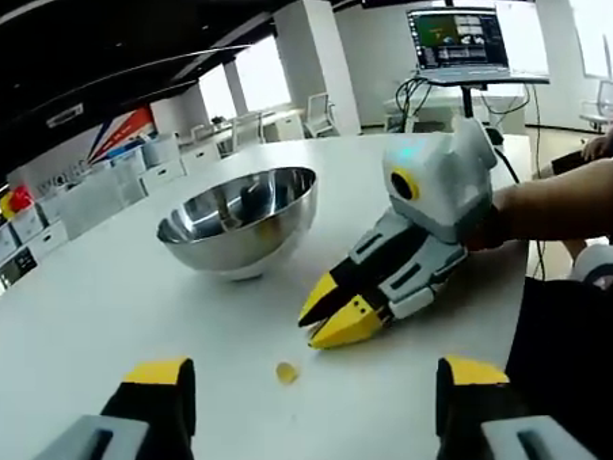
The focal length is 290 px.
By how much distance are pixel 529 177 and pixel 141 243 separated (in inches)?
30.29

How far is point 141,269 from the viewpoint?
0.439 meters

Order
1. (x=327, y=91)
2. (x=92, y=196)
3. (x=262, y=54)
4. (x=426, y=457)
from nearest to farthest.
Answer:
(x=426, y=457), (x=92, y=196), (x=327, y=91), (x=262, y=54)

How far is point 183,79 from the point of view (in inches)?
218.36

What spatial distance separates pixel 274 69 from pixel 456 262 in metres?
5.634

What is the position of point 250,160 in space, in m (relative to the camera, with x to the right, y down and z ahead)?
(-0.207, -0.252, 1.017)

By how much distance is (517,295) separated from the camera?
0.643 feet

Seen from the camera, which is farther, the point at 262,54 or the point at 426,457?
the point at 262,54

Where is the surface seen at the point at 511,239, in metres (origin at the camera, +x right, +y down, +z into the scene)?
(0.207, 0.011, 0.235)

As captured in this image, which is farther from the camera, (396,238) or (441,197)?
(396,238)

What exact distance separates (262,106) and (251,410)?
5887 mm

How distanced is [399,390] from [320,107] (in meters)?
3.649

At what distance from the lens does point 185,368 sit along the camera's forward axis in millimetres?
95

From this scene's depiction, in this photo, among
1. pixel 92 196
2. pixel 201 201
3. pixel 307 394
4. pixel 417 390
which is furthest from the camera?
pixel 92 196

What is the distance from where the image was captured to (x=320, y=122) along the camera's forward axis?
3.496 m

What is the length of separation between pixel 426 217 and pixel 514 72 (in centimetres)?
88.0

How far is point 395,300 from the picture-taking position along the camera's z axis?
0.623 feet

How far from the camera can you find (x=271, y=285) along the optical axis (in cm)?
31.2

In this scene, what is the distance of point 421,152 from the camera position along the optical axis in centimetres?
17.4

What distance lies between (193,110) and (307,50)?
350.0 cm

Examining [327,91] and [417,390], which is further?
[327,91]

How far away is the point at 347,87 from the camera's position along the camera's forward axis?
423.2 centimetres

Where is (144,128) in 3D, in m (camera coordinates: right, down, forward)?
(-3.985, -2.455, 5.884)
